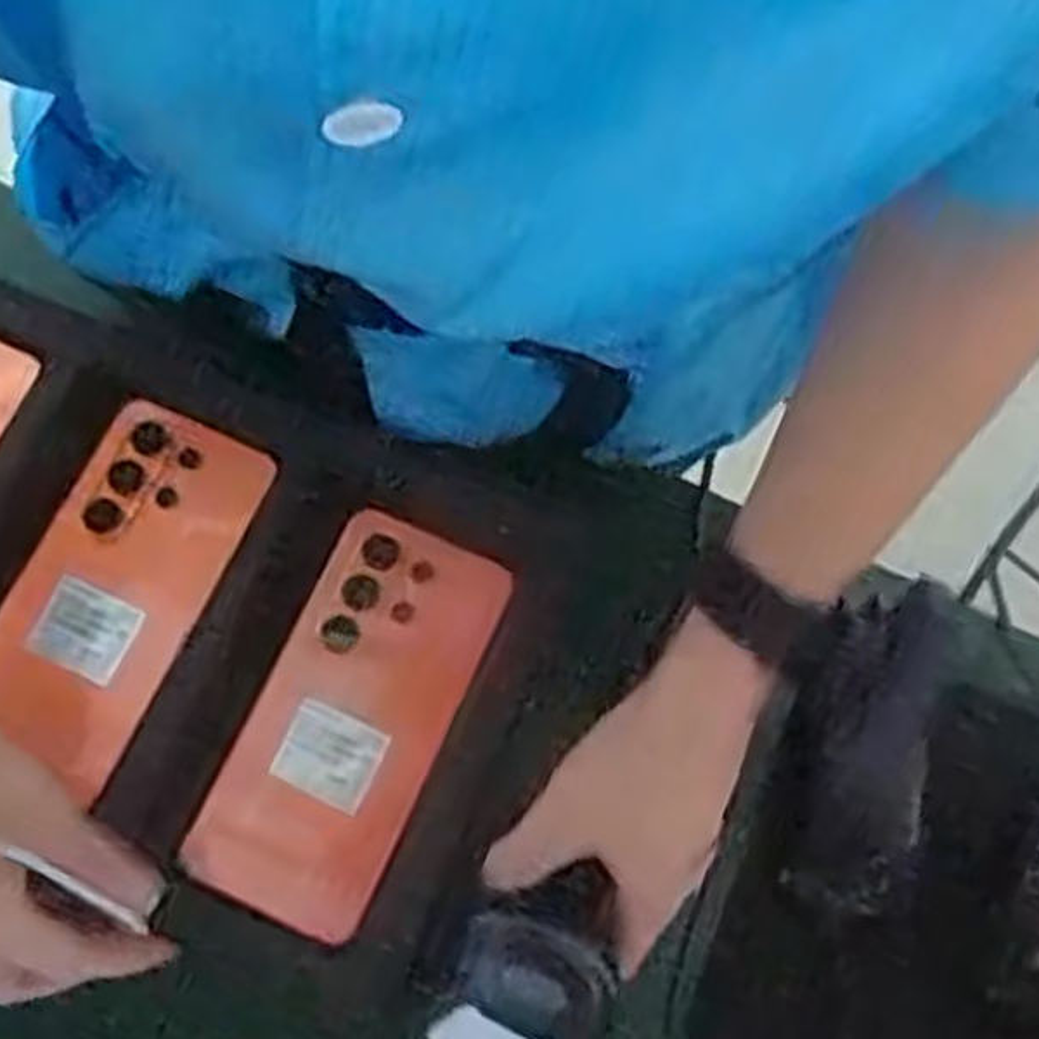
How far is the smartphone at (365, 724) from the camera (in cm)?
51.8
